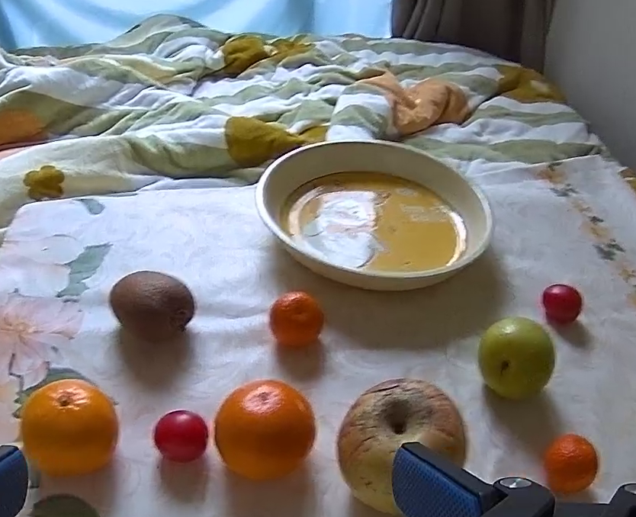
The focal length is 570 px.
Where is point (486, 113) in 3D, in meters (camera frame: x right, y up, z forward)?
(0.347, 0.294, 1.099)

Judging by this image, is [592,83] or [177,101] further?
[592,83]

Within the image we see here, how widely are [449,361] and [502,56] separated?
1.461 meters

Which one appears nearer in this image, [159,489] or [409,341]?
[159,489]

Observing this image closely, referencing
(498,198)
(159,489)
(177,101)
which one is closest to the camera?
(159,489)

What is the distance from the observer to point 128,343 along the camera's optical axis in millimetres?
375

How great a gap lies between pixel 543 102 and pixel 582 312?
35.02 inches

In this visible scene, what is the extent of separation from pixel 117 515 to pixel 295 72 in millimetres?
1065

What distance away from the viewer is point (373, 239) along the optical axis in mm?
471

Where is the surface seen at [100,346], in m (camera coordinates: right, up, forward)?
(-0.150, -0.060, 0.372)

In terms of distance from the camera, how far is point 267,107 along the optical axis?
107.6 cm

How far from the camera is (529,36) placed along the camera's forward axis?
147.3 centimetres

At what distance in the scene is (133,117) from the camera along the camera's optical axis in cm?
97.7

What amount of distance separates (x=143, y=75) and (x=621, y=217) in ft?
2.886

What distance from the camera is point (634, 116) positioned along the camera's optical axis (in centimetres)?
113.7

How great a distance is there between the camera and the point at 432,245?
47.0 cm

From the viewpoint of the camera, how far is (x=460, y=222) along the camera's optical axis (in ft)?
1.619

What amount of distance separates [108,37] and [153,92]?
681 millimetres

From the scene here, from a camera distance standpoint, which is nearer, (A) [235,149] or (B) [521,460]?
(B) [521,460]

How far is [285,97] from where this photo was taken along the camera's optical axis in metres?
1.114

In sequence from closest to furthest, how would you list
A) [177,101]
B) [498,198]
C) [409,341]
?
[409,341] → [498,198] → [177,101]

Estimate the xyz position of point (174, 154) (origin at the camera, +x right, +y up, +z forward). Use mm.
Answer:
(-223, 168, 876)

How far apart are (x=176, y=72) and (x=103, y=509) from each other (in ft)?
3.397
